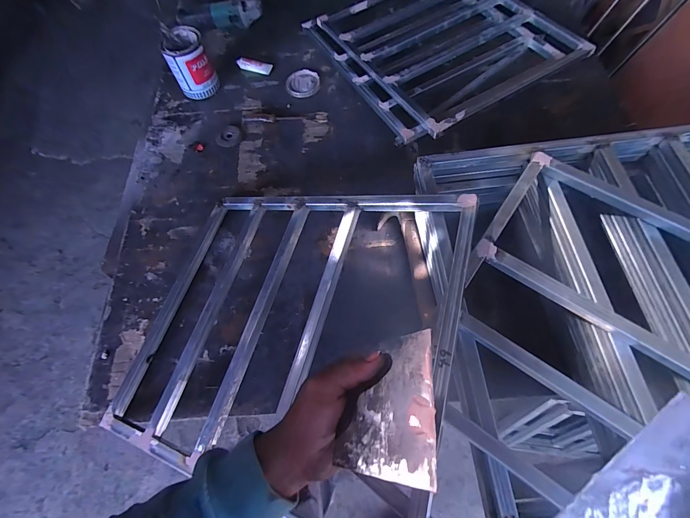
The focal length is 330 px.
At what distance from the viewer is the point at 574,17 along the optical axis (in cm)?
115.9

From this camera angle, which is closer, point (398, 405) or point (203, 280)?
point (398, 405)

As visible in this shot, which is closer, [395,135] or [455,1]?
[395,135]

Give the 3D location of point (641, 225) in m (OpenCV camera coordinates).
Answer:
(0.453, -0.051, 0.507)

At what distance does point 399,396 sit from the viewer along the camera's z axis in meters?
0.287

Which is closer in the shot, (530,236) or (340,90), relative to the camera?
(530,236)

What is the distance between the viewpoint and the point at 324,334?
0.618 meters

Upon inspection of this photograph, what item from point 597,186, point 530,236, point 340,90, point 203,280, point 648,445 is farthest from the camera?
point 340,90

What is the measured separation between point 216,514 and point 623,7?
171.8 cm

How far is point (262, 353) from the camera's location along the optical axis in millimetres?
622

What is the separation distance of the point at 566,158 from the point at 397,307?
0.404 m

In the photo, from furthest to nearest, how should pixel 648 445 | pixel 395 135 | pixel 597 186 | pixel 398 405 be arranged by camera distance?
pixel 395 135
pixel 597 186
pixel 398 405
pixel 648 445

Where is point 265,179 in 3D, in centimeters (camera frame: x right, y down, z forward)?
(-19.1, -19.1, 79.1)

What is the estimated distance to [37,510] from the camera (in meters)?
1.191

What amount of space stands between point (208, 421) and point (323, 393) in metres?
0.299

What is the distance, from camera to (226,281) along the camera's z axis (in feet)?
2.083

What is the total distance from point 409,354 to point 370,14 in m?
1.001

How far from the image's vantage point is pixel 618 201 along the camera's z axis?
511 millimetres

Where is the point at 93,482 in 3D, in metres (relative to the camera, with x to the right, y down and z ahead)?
(-0.946, 0.843, 1.247)

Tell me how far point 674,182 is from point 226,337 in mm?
845

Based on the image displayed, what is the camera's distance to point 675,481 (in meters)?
0.190

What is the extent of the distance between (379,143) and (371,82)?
172 mm

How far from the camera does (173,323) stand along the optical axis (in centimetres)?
65.7
